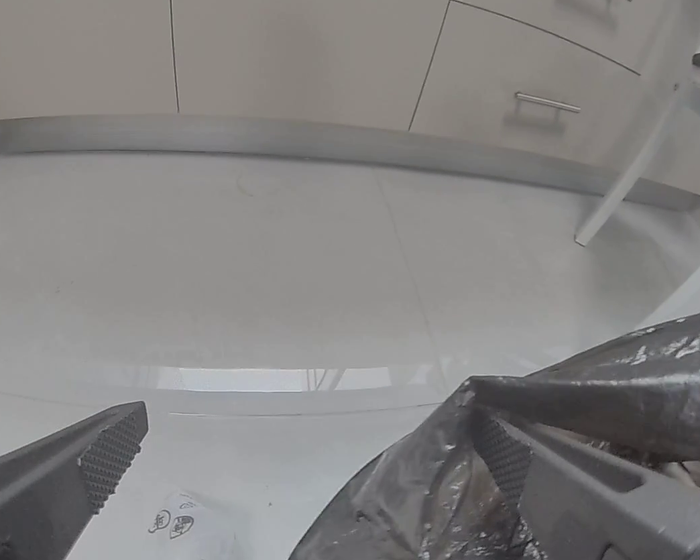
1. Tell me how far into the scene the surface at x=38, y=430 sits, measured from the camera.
Roughly 25.5 centimeters from the viewpoint.
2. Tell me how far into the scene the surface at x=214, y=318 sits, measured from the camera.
Roughly 39.2 centimeters from the viewpoint.
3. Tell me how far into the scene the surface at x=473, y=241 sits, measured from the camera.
Roughly 59.2 centimeters from the viewpoint.
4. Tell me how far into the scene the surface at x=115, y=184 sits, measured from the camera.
Roughly 48.0 centimeters from the viewpoint.
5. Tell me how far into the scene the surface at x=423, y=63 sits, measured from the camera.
Roughly 45.9 centimeters from the viewpoint.
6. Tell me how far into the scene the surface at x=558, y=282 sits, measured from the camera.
Roughly 58.1 centimeters from the viewpoint.
